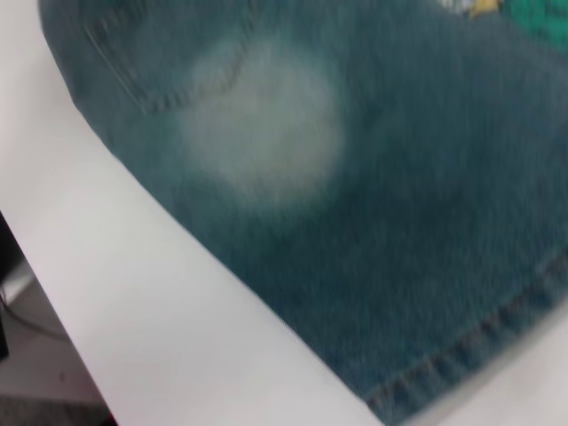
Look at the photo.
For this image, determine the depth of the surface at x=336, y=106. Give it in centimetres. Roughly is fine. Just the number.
33
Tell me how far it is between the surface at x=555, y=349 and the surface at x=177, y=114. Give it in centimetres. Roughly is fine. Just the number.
28
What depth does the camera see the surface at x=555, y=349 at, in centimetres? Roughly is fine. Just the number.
24
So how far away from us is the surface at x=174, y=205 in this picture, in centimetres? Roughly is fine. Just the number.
36
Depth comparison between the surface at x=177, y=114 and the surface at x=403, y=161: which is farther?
surface at x=177, y=114
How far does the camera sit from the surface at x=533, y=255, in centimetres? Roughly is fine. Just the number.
25
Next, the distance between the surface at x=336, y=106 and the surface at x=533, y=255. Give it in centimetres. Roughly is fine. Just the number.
14
